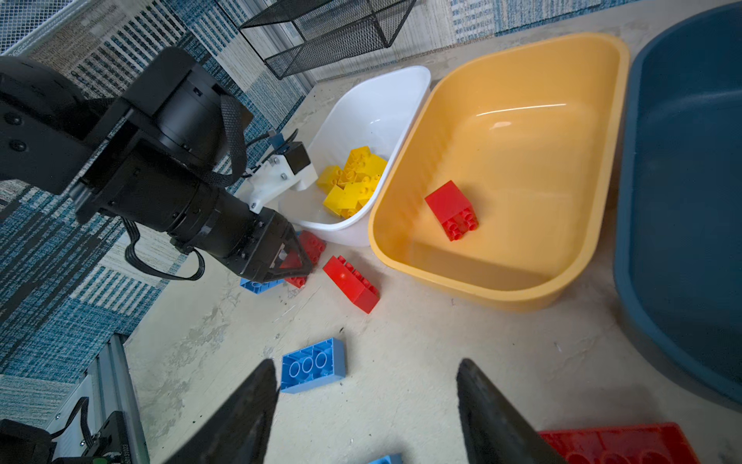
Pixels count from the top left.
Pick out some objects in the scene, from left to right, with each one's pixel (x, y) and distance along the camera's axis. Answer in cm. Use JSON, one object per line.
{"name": "blue toy brick", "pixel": [323, 363], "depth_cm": 25.6}
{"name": "yellow toy brick", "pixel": [337, 200], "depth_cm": 34.7}
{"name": "yellow toy brick", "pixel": [347, 176], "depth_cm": 37.5}
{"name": "yellow toy brick", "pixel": [356, 155], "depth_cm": 39.2}
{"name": "red toy brick", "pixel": [357, 289], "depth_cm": 25.8}
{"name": "yellow toy brick", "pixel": [360, 191], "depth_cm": 32.1}
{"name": "yellow toy brick", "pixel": [371, 166], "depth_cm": 35.0}
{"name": "white plastic bin", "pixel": [378, 113], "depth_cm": 43.2}
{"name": "red toy brick", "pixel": [456, 214], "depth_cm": 23.9}
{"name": "yellow plastic bin", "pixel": [528, 133], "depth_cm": 28.1}

